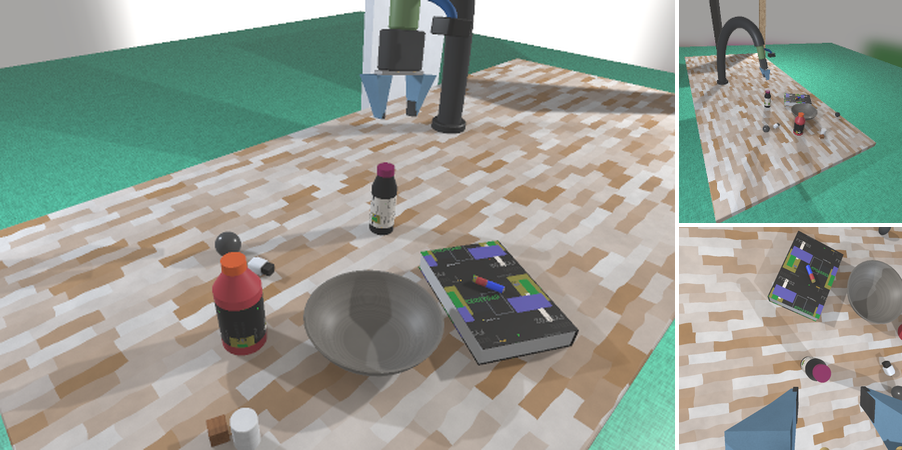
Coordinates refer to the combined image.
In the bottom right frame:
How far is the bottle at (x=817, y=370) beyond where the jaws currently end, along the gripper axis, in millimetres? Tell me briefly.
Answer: Close to 81 millimeters.
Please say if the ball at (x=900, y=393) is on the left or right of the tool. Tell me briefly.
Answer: Pretty sure it's right.
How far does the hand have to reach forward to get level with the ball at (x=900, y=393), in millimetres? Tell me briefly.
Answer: Approx. 193 millimeters.
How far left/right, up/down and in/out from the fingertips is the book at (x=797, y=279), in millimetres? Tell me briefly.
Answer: Approximately 42 millimeters left, 194 millimeters up and 205 millimeters forward.
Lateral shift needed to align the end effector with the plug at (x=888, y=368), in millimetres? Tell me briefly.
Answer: It comes to 214 millimeters right.
